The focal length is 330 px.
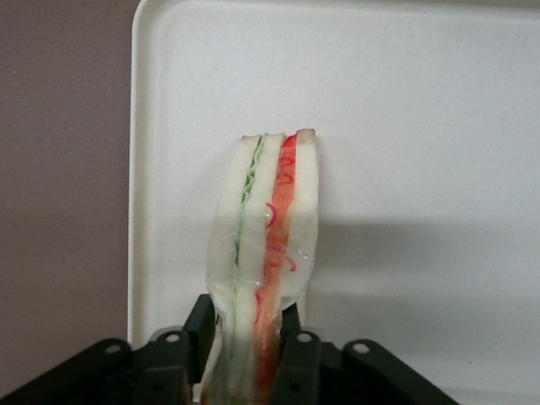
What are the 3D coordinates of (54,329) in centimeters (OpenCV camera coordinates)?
(-15.3, 8.6, 22.9)

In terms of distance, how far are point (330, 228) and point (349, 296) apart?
0.048 m

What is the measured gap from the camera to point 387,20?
194 millimetres

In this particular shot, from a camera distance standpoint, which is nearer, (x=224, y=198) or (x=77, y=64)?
(x=224, y=198)

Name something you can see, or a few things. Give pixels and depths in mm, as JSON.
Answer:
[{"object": "sandwich", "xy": [266, 245], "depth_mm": 144}]

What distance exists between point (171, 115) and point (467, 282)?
219 mm

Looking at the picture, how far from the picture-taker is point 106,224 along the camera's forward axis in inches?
8.58

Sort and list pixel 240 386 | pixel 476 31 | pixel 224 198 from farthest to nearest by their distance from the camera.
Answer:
1. pixel 476 31
2. pixel 224 198
3. pixel 240 386

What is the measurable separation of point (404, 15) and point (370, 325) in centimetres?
19.5

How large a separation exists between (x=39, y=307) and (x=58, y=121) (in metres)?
0.129

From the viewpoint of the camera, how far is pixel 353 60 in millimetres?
198

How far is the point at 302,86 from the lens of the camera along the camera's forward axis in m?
0.201

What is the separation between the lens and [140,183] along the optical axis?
211 mm

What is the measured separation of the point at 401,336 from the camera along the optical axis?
0.218 metres

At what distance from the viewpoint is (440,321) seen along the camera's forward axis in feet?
0.706

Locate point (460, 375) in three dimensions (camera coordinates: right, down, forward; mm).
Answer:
(127, 113, 219)

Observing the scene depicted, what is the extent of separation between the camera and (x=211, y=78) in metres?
0.202
